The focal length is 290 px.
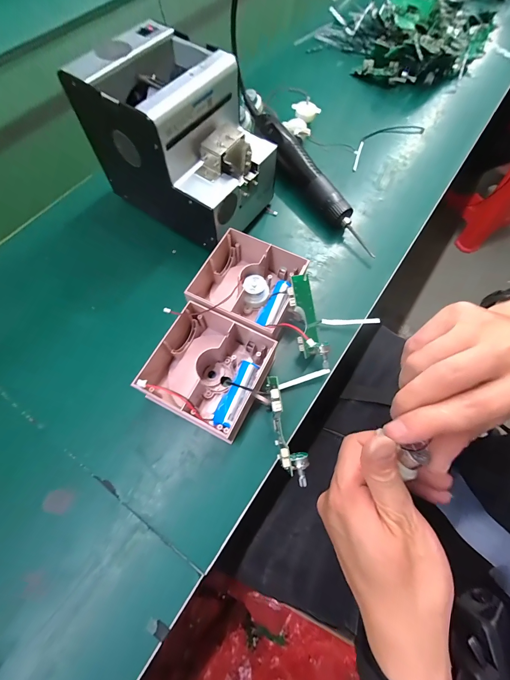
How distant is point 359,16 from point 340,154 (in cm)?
40.3

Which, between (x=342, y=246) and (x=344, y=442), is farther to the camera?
(x=342, y=246)

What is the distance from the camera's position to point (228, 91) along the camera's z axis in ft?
0.98

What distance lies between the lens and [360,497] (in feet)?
0.62

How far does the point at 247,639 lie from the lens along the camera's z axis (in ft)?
2.36

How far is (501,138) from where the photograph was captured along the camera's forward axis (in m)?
0.95

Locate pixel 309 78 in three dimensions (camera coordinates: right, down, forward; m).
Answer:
(0.106, -0.506, 0.560)

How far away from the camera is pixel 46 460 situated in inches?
10.76

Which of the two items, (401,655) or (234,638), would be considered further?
(234,638)

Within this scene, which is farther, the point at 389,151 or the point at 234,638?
the point at 234,638

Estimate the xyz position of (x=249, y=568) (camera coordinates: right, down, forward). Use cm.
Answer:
(-0.6, 29.1, 36.7)

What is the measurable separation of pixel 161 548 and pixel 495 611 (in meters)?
0.24

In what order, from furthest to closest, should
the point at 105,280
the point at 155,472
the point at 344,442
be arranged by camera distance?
1. the point at 105,280
2. the point at 155,472
3. the point at 344,442

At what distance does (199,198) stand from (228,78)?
0.390 feet

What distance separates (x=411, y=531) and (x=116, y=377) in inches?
11.55

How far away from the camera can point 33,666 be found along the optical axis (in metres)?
0.23

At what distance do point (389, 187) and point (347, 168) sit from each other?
0.07 meters

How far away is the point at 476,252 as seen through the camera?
4.112 feet

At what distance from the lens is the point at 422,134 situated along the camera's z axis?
1.565 ft

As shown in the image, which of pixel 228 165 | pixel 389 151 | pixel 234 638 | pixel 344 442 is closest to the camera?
pixel 344 442

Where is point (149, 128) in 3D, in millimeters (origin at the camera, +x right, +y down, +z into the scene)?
(-94, -190, 259)

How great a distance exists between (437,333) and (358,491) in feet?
0.39

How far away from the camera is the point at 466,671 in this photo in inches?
6.57
